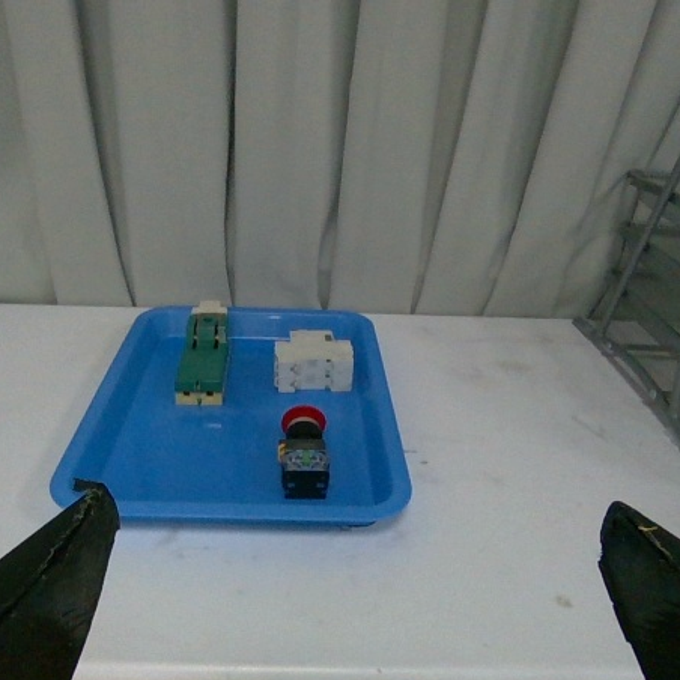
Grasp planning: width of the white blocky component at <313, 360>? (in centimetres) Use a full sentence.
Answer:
The real width of the white blocky component at <313, 360> is roughly 7.3 centimetres.
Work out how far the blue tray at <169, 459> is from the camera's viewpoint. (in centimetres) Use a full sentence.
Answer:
Measured from the camera, the blue tray at <169, 459> is 49.5 centimetres away.
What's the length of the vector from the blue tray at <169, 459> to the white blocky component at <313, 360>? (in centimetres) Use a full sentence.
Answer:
The vector from the blue tray at <169, 459> to the white blocky component at <313, 360> has a length of 16.4 centimetres.
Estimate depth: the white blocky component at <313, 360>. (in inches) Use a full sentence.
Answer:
The distance between the lens and the white blocky component at <313, 360> is 22.3 inches.
